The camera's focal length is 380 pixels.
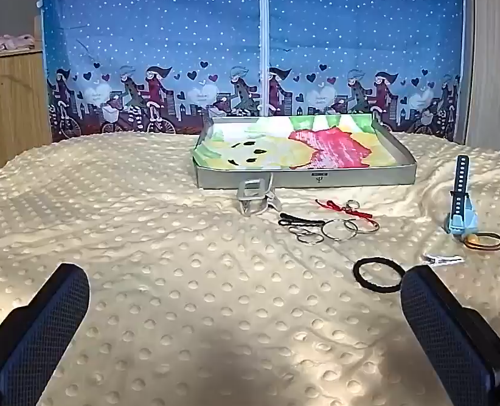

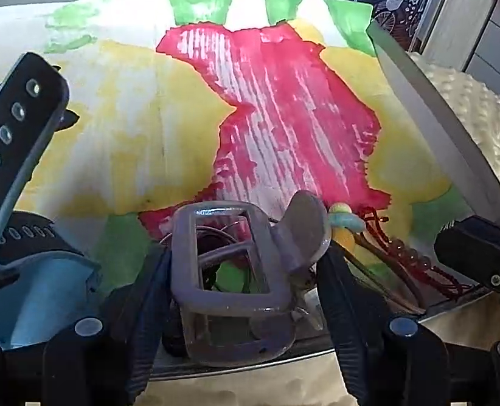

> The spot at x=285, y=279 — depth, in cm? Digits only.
11.2
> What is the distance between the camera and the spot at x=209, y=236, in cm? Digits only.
13.4
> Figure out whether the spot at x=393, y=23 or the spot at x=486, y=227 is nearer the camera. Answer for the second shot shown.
spot at x=486, y=227
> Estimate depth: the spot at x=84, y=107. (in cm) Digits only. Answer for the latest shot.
20.0
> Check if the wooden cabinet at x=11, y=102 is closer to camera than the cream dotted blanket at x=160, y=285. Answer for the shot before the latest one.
nope
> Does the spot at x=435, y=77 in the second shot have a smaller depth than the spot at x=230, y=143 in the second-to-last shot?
yep
